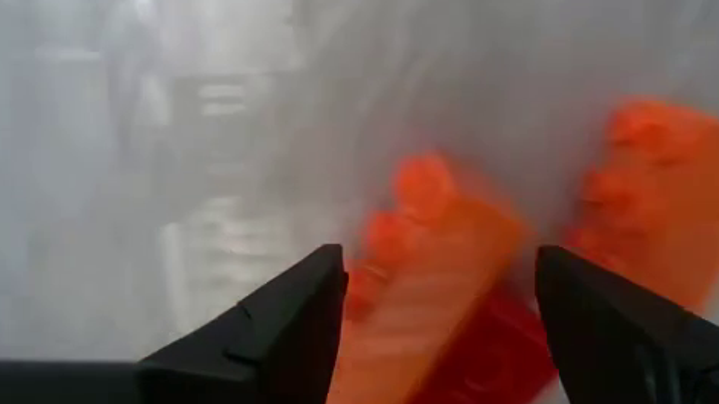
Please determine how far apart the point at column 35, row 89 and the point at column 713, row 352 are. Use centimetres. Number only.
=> 15.0
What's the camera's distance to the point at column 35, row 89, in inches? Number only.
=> 5.0
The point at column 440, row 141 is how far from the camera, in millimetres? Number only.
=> 137
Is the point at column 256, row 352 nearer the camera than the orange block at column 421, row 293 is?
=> Yes.
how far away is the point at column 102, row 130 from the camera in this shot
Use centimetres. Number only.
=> 13.1
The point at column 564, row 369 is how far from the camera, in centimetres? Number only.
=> 9.0
